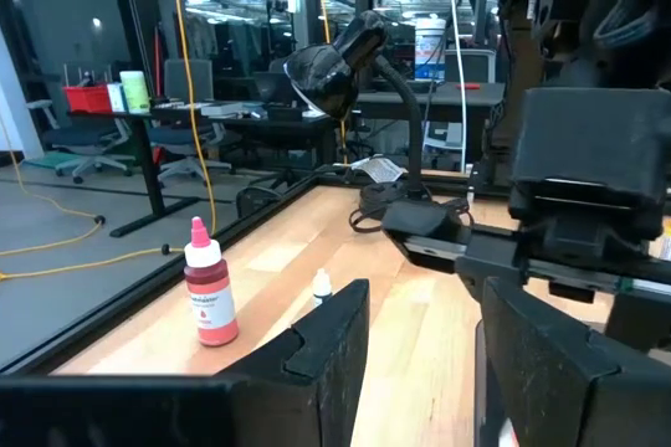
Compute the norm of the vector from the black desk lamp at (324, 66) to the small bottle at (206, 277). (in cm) I get 39.8 centimeters.
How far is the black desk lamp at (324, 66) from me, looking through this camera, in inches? Estimated at 24.0 inches.
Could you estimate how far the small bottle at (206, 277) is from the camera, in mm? Estimated at 340 millimeters.
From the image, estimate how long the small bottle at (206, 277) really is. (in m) I'd put the small bottle at (206, 277) at 0.118 meters.
